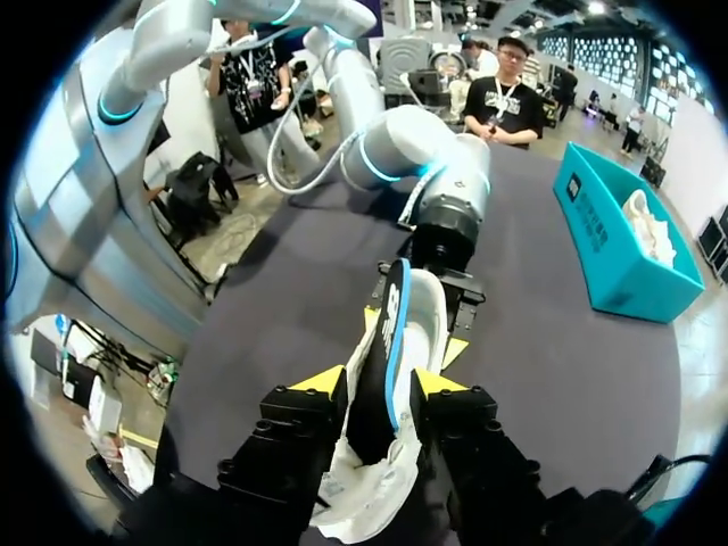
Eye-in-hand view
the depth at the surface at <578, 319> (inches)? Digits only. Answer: 10.8
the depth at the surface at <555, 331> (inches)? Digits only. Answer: 10.6
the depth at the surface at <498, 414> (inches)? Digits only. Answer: 8.8
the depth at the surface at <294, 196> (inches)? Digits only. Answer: 20.1
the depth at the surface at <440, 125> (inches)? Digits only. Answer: 12.0
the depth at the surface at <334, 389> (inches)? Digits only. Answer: 3.7
